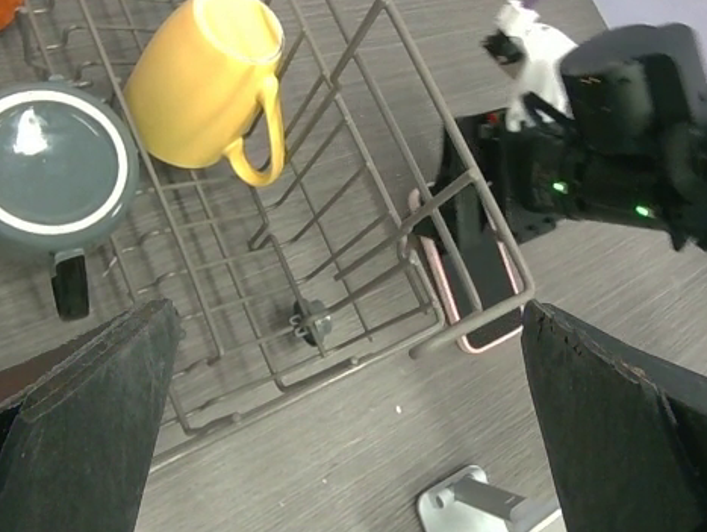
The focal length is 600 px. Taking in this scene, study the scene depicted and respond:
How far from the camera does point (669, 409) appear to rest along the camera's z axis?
0.081m

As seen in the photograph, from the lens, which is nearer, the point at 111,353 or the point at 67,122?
the point at 111,353

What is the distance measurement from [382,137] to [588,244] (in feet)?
0.822

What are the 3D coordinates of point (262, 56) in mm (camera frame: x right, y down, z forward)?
(-52, -119, 334)

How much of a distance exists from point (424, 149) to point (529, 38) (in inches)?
7.28

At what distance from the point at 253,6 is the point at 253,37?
0.023m

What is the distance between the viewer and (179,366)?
0.411m

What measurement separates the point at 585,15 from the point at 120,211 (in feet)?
2.219

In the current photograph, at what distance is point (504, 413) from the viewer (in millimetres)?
513

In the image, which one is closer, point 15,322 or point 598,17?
point 15,322

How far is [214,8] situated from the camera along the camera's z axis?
32.8cm

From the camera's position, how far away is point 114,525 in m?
0.113

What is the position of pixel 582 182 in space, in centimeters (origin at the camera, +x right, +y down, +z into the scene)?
(14.4, -5.2, 36.9)

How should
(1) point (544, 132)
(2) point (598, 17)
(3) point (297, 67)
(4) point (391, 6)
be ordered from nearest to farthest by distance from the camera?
1. (4) point (391, 6)
2. (1) point (544, 132)
3. (3) point (297, 67)
4. (2) point (598, 17)

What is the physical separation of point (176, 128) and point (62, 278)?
0.115m

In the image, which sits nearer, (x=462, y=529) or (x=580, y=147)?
(x=580, y=147)

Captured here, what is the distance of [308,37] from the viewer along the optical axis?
0.333m

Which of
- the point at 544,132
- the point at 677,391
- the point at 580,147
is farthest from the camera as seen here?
the point at 544,132

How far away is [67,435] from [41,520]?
0.040ft

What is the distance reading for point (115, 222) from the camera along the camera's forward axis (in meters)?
0.303

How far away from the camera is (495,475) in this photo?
0.492 metres

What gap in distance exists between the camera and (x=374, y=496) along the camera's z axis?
444 millimetres

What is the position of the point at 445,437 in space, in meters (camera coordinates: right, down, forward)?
(0.074, 0.137, 0.482)
